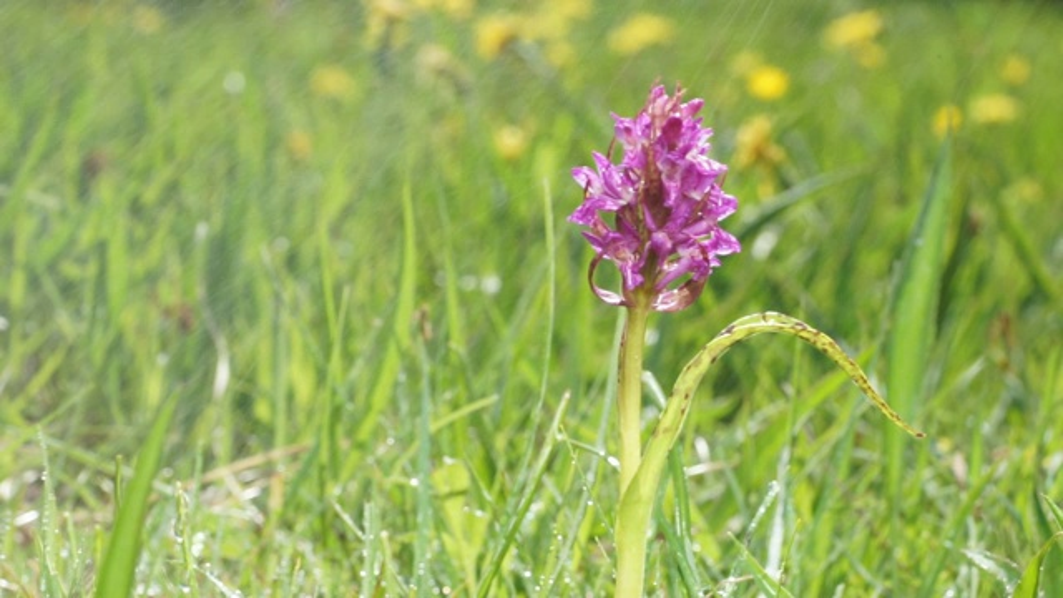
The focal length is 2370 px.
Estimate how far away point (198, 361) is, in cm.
76.5
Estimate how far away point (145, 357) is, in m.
0.75
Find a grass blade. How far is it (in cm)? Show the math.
Pixel: (917, 313)
Opposite edges: (894, 512), (947, 143)
Apparent size = √((947 − 894)² + (512 − 143)²) = 373 px
True size ≈ 10.3 cm
Depth = focal length × true size ÷ apparent size = 2370 × 10.3 ÷ 373 = 65.4 cm
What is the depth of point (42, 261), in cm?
80.3
